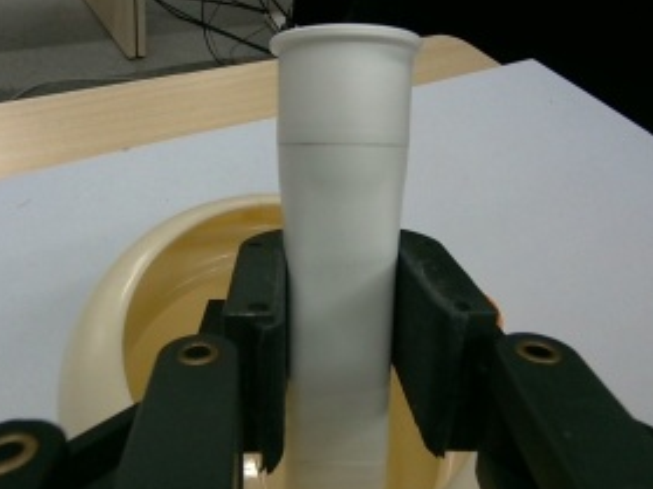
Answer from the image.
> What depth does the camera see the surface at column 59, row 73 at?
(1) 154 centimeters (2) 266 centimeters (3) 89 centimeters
(1) 154 centimeters
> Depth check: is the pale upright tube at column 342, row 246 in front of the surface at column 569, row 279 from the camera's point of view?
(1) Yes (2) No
(1) Yes
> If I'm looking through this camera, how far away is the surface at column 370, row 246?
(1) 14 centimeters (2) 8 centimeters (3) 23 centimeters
(2) 8 centimeters
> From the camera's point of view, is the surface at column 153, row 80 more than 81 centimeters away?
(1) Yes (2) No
(2) No
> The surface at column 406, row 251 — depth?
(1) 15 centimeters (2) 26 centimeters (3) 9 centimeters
(3) 9 centimeters
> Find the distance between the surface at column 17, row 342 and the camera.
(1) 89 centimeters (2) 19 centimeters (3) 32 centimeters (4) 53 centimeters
(2) 19 centimeters
